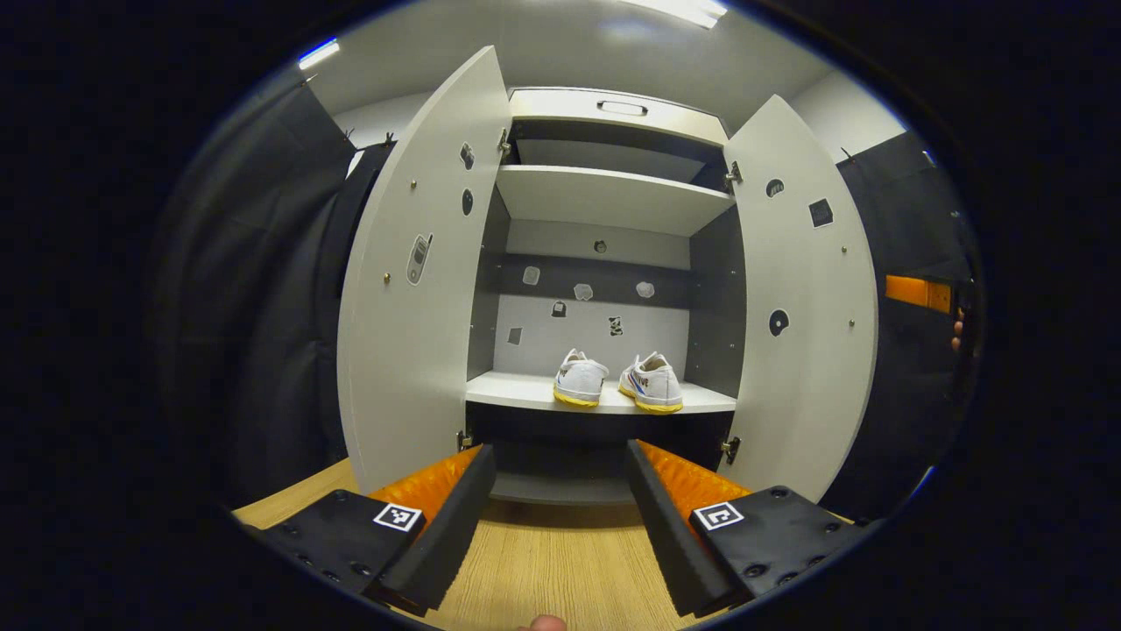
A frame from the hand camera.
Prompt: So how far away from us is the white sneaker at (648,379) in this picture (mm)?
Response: 378 millimeters

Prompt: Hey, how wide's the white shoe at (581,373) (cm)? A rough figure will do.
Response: 7 centimeters

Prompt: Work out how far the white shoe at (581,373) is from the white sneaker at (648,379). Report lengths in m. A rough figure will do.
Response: 0.10 meters

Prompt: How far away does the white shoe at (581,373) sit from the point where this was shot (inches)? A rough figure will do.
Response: 15 inches

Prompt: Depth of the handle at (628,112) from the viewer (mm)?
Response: 442 millimeters

